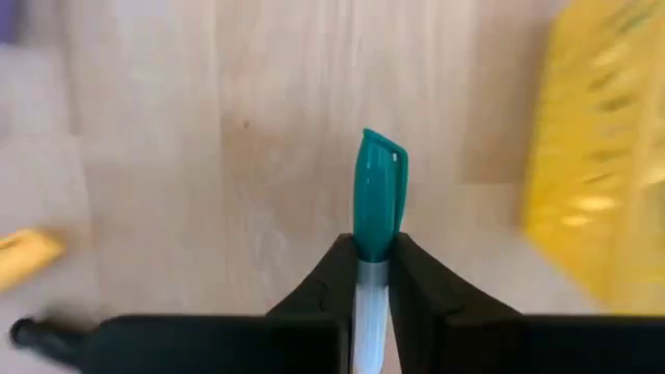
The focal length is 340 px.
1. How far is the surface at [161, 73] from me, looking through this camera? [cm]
11.0 centimetres or so.
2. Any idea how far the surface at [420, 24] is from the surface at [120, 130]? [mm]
They're about 109 millimetres apart.
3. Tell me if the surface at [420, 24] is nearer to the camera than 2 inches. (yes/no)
no
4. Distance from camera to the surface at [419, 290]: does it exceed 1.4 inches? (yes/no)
yes
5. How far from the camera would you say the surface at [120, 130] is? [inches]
Approximately 4.4 inches.
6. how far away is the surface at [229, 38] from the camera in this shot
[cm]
The surface at [229, 38] sits about 11.1 centimetres away.
